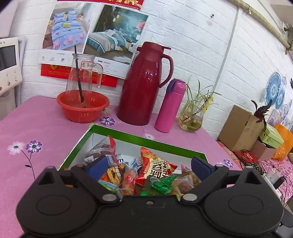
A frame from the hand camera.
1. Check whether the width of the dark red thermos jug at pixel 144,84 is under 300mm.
Yes
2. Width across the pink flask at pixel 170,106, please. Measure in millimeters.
62mm
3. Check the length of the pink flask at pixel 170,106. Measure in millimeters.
204mm
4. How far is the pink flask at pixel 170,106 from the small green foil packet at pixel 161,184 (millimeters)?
337mm
